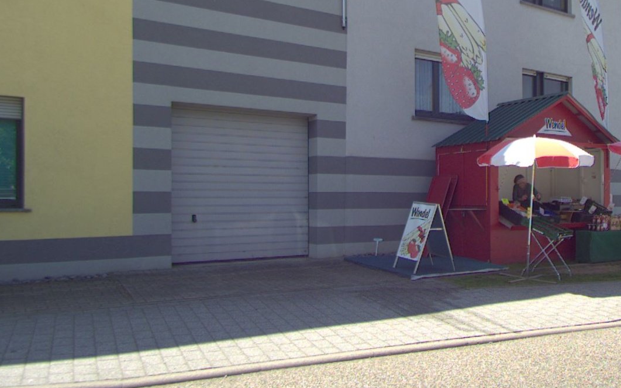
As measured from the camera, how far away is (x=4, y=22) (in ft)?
26.9

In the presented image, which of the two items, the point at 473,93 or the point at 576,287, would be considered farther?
the point at 473,93

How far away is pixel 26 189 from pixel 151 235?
5.57ft

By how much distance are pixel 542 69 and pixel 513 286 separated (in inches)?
289

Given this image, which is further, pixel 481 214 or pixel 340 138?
pixel 340 138

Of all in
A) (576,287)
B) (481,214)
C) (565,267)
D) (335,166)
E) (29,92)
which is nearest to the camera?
(576,287)

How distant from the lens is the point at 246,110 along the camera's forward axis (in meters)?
10.1

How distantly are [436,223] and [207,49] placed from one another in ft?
14.7

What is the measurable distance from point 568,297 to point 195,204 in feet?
19.4

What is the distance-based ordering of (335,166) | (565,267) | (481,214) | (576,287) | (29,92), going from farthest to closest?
(335,166) > (481,214) > (565,267) > (29,92) > (576,287)

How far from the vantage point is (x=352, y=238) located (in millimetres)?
10487

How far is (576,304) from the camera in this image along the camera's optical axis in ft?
21.3

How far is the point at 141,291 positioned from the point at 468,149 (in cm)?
577

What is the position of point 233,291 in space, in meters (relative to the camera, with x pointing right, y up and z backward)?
(-0.89, -1.11, -7.04)

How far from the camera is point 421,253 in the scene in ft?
33.1

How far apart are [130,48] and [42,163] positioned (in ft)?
6.52

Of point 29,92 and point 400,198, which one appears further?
point 400,198

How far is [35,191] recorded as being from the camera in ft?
27.4

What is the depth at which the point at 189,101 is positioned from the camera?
9468 millimetres

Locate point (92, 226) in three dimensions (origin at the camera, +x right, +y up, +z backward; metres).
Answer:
(-3.02, -0.44, -8.67)

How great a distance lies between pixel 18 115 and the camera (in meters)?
8.31

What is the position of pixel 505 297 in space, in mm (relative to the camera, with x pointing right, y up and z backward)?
(2429, -1245, -6906)

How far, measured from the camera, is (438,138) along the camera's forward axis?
10708 mm
